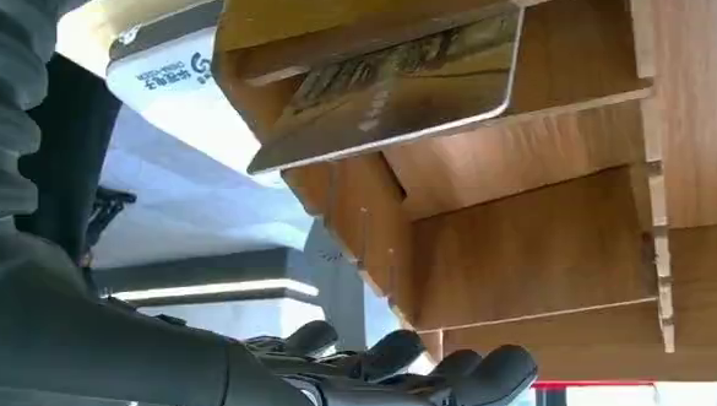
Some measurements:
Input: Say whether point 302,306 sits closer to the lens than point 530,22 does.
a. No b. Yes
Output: a
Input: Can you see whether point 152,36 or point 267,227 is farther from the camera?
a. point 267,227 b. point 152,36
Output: a
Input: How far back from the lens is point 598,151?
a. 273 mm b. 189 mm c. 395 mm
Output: b
